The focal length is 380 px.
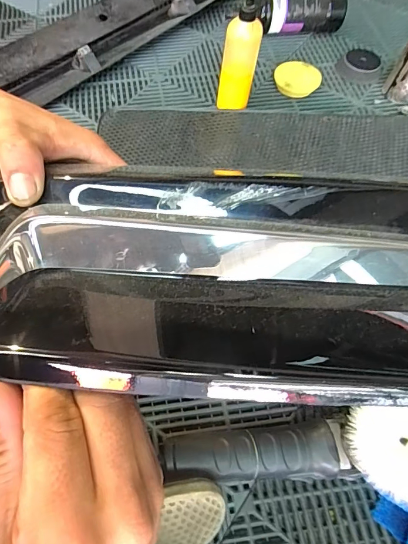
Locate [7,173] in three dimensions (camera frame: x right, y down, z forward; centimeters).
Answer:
(-11.2, -5.6, 20.5)

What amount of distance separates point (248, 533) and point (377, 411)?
0.729ft

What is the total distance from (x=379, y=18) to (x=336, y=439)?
1.059 metres

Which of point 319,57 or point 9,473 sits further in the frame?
point 319,57

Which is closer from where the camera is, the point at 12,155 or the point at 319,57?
the point at 12,155

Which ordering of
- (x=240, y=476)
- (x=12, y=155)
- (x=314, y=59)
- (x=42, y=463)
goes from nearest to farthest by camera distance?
(x=42, y=463)
(x=12, y=155)
(x=240, y=476)
(x=314, y=59)

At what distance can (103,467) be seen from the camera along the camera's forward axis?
14.2 cm

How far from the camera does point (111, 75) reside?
0.851 m

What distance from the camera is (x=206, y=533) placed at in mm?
421

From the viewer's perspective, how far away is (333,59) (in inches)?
37.65

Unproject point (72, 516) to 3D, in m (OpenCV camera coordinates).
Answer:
(-0.046, 0.085, 0.126)

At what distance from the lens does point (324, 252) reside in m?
0.189

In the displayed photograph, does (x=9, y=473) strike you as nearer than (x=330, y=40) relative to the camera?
Yes

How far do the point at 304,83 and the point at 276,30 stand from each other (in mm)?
199

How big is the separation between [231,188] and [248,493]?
17.12 inches

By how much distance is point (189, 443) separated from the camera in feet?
1.503

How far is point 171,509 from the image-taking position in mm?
389

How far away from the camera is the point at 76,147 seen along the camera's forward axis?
0.256m

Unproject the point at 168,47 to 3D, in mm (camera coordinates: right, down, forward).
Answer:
(-91, -541, 925)

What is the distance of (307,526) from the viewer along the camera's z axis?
1.600 ft

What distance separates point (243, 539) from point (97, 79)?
897 mm

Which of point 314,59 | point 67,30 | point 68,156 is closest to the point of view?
point 68,156

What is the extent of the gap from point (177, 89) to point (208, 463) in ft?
2.492
